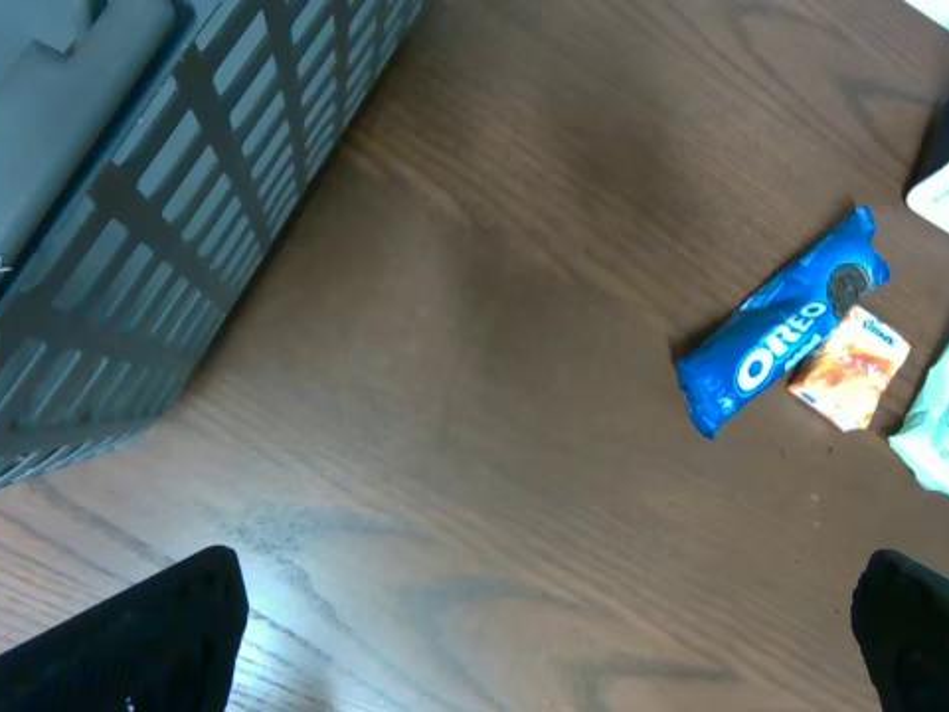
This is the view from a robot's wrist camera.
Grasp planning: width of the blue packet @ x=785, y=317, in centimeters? Roughly 5.4 cm.
